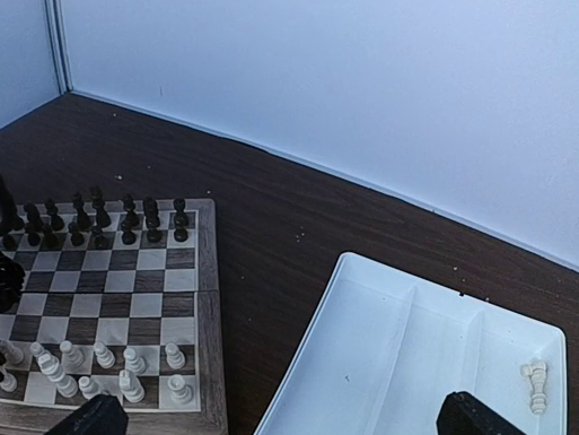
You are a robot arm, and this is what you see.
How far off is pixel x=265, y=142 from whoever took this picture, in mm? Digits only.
636
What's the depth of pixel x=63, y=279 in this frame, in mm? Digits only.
343
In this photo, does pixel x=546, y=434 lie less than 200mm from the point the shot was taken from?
no
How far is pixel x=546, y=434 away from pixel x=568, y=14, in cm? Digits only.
46.3
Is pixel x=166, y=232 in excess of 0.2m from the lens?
yes
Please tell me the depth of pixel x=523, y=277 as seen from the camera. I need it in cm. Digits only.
45.3
